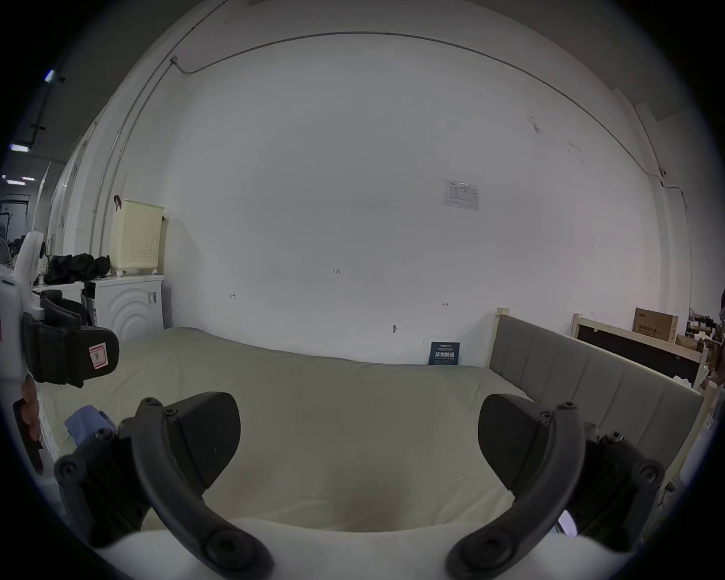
Identify whichever of point (387, 187) and point (412, 472) lies farther from the camera. Answer in a sentence.
Between point (387, 187) and point (412, 472), the greater distance from the camera belongs to point (387, 187).
How far from the camera would you say point (311, 475) is (inches)? Tell me briefly.
The distance between the lens and point (311, 475) is 14.2 in.
how far point (311, 475) from point (233, 263)
Answer in inches. Tell me briefly.
The 3D distance between point (311, 475) and point (233, 263) comes to 46.6 in.
the depth at point (429, 446) (inches)? Tell me briefly.
Judging by eye, point (429, 446) is 19.0 in from the camera.
Which is farther from the spot the photo was taken from, point (233, 263) or point (498, 379)? Tell me briefly.
For point (233, 263) versus point (498, 379), the deeper object is point (233, 263).
How far away does point (468, 295) sit from the point where this was shot (inches)? Answer in a sentence.
From where the picture was taken, point (468, 295) is about 44.2 in away.
